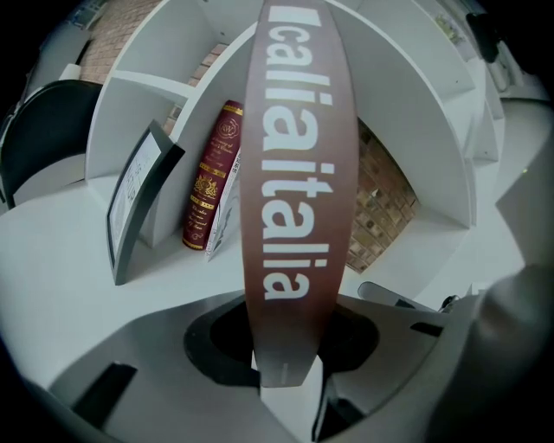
Question: Do you see a red book anywhere?
Answer: yes

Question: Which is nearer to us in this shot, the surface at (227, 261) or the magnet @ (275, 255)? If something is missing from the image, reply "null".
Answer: null

